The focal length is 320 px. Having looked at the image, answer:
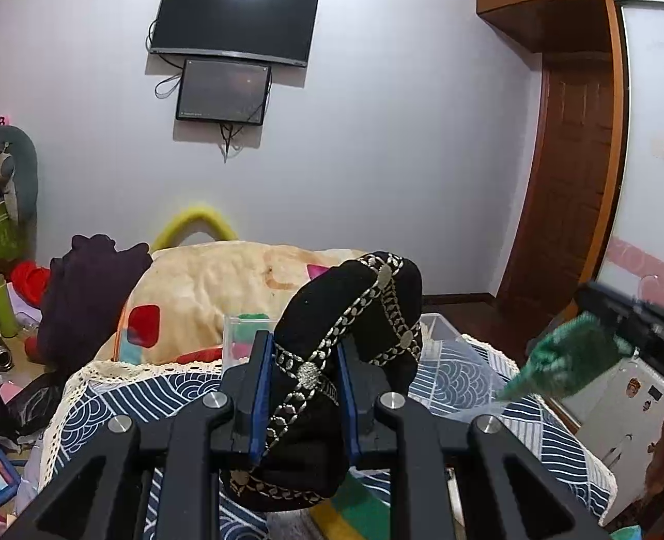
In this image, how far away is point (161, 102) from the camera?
3.707 feet

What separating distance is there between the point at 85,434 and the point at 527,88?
8.996 feet

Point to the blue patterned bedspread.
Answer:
(105, 413)

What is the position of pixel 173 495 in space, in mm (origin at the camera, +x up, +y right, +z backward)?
(-44, -29, -44)

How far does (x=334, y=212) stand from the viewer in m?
1.648

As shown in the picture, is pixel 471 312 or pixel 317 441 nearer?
pixel 317 441

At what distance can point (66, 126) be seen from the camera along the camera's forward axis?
98.2cm

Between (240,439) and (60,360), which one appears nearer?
(240,439)

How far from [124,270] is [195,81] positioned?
3.067ft

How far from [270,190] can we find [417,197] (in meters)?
0.853

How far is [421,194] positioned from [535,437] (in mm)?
1670

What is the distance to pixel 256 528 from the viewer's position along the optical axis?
0.175m

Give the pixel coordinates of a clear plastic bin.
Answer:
[455,339]

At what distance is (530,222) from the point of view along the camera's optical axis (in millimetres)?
1960

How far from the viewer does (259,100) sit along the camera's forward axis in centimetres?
122.3

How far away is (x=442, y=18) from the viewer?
1.362 meters

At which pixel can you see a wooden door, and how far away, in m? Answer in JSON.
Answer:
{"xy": [558, 184], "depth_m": 1.694}

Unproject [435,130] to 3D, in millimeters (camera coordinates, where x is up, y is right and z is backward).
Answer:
(796, 610, -1642)

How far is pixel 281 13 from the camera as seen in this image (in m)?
1.078

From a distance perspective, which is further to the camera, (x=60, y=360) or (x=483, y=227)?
(x=483, y=227)
